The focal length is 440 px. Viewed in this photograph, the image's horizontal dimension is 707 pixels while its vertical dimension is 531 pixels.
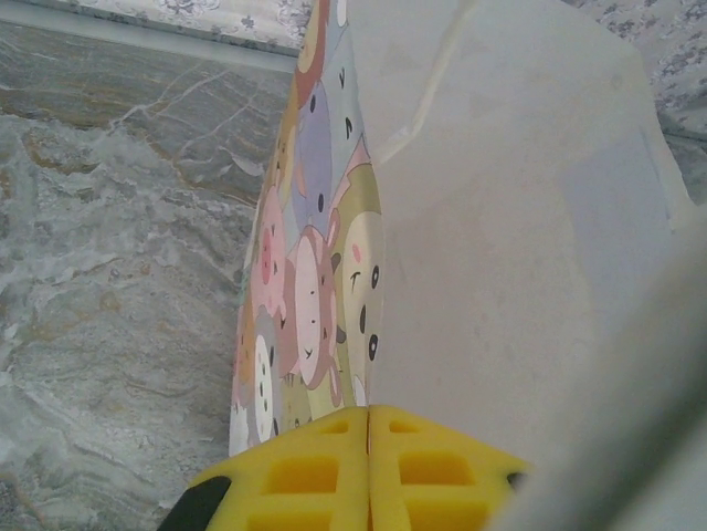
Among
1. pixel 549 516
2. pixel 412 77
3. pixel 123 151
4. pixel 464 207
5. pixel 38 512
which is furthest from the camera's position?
pixel 123 151

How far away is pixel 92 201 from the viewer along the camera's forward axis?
0.33 metres

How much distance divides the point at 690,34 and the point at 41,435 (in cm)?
66.9

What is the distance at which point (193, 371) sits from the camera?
0.32 m

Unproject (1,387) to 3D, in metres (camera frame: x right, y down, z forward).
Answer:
(-0.235, 0.080, 0.282)

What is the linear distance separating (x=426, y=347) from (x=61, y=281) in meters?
0.27

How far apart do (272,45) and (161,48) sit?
3.99 inches

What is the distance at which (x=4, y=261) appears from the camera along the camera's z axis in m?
0.30

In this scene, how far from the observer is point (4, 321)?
0.29 m

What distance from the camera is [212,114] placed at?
37.8cm

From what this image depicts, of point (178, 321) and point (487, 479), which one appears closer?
point (487, 479)

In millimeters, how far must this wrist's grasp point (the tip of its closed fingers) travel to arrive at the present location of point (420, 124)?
156

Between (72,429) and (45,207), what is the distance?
0.527ft

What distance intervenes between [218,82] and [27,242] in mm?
202

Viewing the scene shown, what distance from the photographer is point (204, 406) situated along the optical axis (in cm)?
32.0

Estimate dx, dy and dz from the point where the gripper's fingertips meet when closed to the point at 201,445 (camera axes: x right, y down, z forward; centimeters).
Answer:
(-11.6, 9.5, 22.0)

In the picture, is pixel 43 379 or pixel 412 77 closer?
pixel 412 77

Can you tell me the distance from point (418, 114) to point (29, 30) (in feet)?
1.13

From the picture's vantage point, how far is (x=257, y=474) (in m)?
0.06

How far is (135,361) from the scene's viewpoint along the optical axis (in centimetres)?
31.2

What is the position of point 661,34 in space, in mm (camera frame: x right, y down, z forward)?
(307, -235, 436)

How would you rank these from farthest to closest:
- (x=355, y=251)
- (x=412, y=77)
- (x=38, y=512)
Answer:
(x=38, y=512), (x=412, y=77), (x=355, y=251)

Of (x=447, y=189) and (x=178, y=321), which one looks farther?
(x=178, y=321)

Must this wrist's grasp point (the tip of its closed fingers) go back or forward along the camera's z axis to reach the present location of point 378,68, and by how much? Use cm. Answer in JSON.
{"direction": "forward", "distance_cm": 9.3}

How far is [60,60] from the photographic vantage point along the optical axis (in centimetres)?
34.6

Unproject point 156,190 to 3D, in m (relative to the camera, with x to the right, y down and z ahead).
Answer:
(-0.163, -0.060, 0.346)

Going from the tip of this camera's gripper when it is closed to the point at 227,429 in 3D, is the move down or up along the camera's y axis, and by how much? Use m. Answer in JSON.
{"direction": "down", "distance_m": 0.086}
